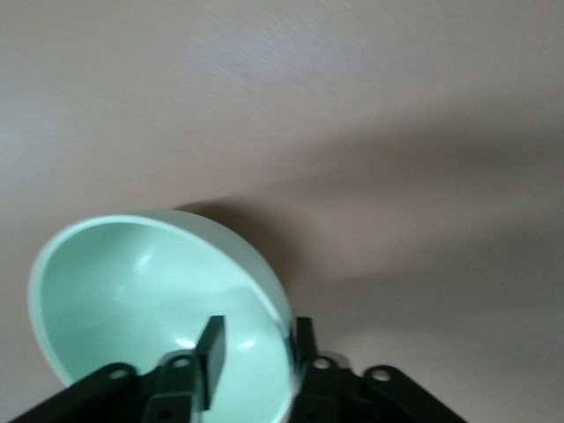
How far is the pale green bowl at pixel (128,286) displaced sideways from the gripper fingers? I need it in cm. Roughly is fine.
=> Around 8 cm to the left.
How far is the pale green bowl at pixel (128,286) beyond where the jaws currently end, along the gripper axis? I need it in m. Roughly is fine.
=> I'd say 0.03 m.
